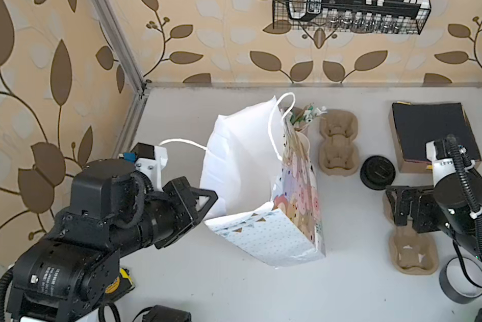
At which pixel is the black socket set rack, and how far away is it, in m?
(356, 2), 0.852 m
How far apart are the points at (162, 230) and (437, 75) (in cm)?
102.5
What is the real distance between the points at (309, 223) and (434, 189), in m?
0.256
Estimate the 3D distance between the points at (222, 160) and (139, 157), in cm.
16.0
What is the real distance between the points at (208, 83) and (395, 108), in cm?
61.4
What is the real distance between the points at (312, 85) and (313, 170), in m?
0.521
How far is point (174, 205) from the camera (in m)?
0.513
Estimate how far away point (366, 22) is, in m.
0.895
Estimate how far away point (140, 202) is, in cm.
44.2
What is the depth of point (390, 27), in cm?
89.6
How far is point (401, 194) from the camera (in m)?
0.580
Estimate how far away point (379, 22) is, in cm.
89.8
